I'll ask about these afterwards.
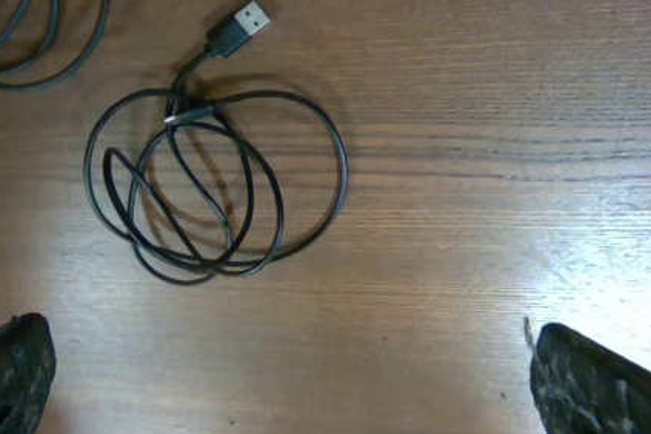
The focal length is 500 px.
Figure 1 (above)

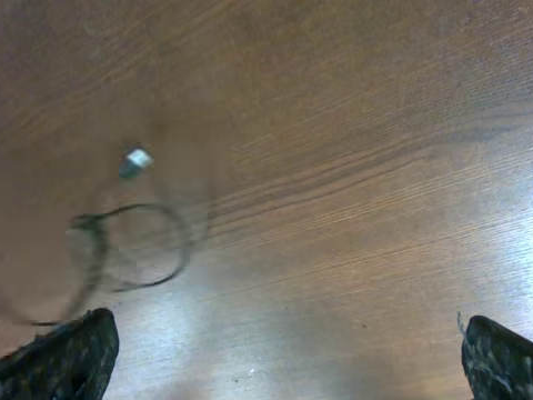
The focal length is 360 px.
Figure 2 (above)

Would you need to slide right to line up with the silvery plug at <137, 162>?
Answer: No
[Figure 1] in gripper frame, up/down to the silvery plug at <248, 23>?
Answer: Up: 1.3 in
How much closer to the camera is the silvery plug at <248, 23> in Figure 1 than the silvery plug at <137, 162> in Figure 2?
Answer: 4.8 in
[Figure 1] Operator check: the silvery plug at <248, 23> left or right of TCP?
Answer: Left
